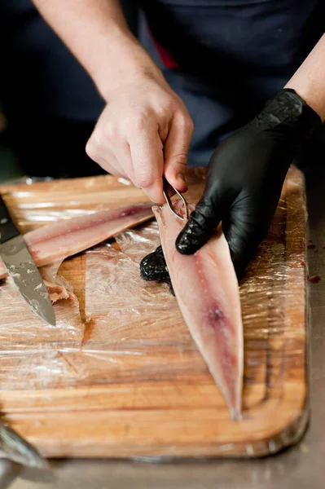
For a two-finger grasp, how wide is the tweezers at (171, 203)?
A. 39 mm
B. 18 mm
B.
What's the as-the-crow-flies distance from the tweezers at (171, 203) to the fish fillet at (208, 304)?
A. 48 mm
B. 85 mm
C. 151 mm
D. 27 mm
C.
